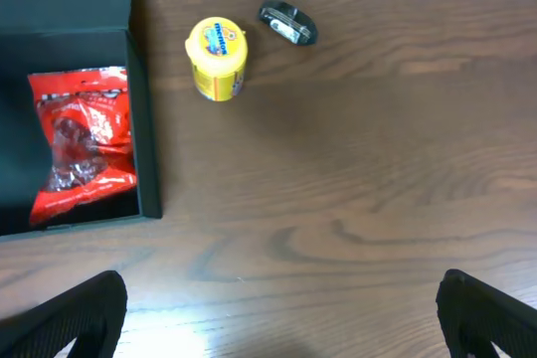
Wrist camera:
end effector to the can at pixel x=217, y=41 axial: 0.257 metres
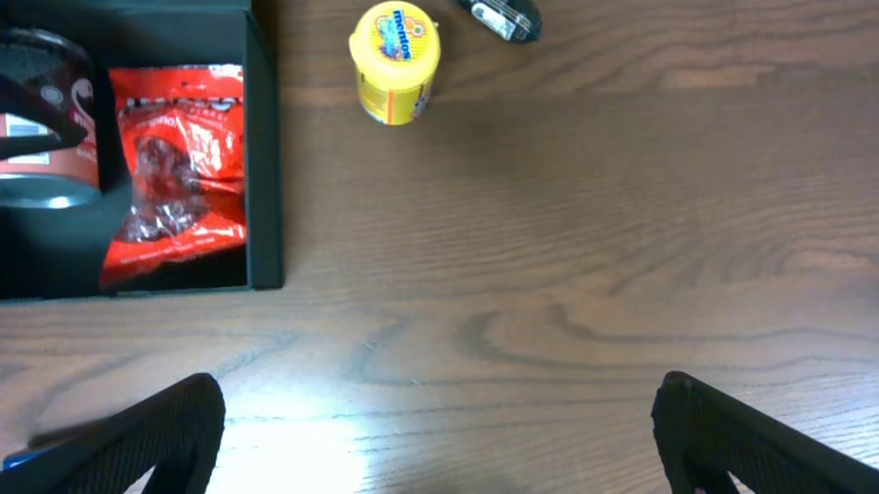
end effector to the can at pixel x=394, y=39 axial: 0.236 metres
